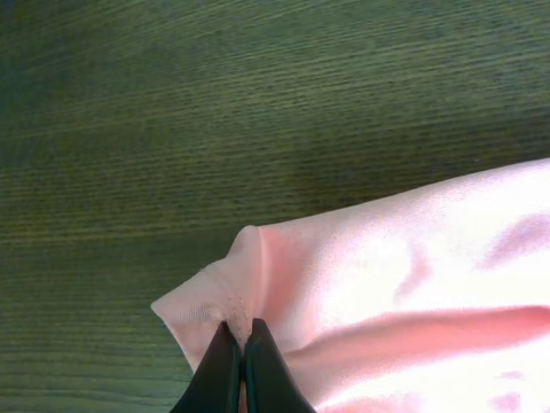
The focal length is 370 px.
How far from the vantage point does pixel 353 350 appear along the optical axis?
142mm

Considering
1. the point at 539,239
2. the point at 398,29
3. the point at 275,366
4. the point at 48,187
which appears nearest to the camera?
the point at 275,366

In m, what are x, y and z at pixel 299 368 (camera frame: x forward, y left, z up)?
(0.143, -0.009, -0.062)

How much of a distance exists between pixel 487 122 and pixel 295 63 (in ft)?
0.26

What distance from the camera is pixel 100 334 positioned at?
0.17 m

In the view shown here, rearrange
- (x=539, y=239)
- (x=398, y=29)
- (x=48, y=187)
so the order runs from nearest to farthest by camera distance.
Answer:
(x=539, y=239)
(x=398, y=29)
(x=48, y=187)

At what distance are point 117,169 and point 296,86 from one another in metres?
0.09

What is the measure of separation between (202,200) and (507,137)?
0.12 m

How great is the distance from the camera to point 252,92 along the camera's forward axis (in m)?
0.17

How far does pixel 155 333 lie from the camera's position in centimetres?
16.7

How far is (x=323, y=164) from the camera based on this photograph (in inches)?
6.17

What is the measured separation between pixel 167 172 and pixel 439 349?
0.433ft

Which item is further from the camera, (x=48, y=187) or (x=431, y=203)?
(x=48, y=187)

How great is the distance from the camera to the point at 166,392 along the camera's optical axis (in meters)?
0.16

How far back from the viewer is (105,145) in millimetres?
178

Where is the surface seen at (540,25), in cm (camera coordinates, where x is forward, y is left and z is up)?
(14.4, -9.8, 6.7)

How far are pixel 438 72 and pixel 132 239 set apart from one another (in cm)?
15.0

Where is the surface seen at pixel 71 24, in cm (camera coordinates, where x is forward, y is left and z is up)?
(18.7, 10.7, 9.6)

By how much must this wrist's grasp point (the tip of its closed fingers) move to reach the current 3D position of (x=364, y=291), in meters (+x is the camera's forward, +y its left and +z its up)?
(0.048, -0.042, 0.002)

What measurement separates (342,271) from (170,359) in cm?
8.8

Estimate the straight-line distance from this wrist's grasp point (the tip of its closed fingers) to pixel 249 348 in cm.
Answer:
2.0

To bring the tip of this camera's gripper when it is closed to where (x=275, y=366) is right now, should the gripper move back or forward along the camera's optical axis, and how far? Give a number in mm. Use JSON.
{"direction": "back", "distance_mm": 26}

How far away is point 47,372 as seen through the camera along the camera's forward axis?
176mm

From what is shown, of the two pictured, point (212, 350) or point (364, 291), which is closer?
point (212, 350)

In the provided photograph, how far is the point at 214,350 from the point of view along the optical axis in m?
0.07

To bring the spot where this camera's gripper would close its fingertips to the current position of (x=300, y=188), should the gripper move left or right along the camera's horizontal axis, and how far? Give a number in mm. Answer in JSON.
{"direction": "right", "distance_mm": 18}

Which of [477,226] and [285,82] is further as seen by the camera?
[285,82]
